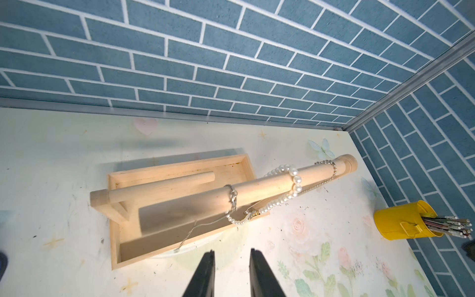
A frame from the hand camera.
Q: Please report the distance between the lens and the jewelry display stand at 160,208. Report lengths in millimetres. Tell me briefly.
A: The jewelry display stand at 160,208 sits 122mm from the camera.
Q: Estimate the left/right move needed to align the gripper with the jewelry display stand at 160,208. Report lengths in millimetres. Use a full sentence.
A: In the left-right direction, the jewelry display stand at 160,208 is displaced from the claw by 52mm to the left.
